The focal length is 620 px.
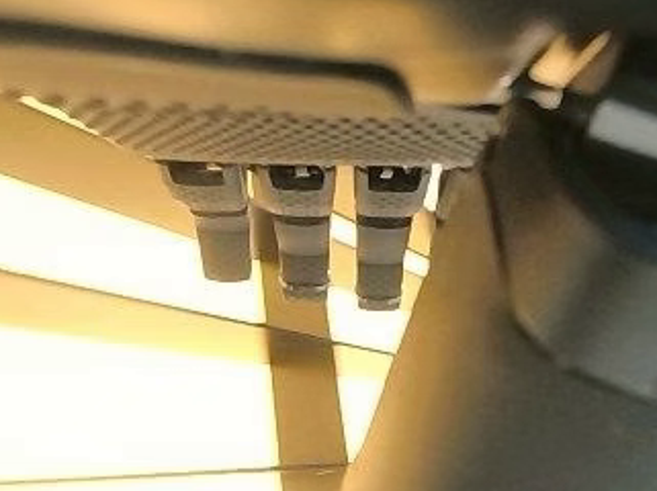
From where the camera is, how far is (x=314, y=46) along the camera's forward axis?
0.054 m

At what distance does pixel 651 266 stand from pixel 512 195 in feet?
0.043

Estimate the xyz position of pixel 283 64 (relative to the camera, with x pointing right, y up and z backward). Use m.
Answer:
(-0.004, 0.015, -0.058)

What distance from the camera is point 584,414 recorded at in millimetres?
48

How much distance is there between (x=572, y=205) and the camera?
0.045 meters

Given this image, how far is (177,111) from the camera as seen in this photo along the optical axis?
7.0cm

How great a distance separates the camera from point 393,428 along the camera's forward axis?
0.207 feet

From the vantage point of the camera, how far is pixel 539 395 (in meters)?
0.050

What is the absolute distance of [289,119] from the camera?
0.238 feet

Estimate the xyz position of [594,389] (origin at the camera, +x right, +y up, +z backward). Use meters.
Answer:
(0.021, -0.011, -0.047)

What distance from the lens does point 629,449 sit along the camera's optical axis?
0.157 ft

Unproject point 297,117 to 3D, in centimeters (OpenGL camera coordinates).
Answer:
(-0.3, 1.4, -7.2)

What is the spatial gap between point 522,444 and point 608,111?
2.9 cm

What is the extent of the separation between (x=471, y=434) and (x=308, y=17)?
38 millimetres

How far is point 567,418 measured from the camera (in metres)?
0.049
